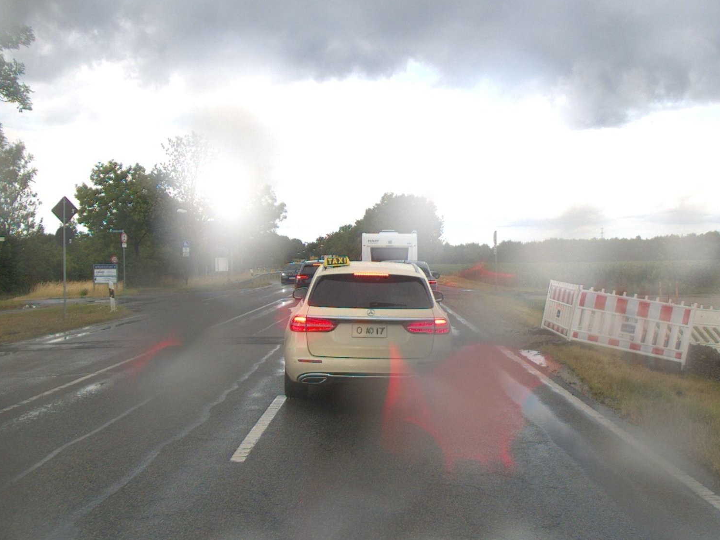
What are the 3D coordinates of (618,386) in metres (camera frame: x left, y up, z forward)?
(-3.07, -1.32, 9.14)

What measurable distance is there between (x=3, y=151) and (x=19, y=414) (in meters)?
22.5

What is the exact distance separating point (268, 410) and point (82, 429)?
5.78ft

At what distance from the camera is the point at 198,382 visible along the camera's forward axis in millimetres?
9890

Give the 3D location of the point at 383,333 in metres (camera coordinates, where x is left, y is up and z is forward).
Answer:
(-0.23, -0.59, 7.60)

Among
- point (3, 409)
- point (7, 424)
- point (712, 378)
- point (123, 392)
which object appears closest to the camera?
point (7, 424)

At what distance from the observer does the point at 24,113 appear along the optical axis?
25.5 meters

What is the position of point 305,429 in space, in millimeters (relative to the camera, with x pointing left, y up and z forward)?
(515, -1449, 7442)

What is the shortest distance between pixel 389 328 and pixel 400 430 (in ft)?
3.09

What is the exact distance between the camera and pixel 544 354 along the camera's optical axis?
42.8 feet

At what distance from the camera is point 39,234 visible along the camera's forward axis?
6931 cm

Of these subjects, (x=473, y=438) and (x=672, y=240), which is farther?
(x=672, y=240)

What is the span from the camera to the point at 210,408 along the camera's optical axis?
798 centimetres

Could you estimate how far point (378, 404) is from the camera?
24.8 feet

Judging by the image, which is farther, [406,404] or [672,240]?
[672,240]

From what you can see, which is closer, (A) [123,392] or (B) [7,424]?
(B) [7,424]

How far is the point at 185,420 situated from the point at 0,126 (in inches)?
1026

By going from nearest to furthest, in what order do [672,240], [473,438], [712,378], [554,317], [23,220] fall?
[473,438]
[712,378]
[554,317]
[672,240]
[23,220]

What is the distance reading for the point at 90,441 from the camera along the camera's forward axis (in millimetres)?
6693

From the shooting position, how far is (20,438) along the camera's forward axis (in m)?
6.73

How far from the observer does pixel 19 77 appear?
2325 centimetres

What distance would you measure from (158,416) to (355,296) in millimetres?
2203

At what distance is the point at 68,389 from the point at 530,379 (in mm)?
5814
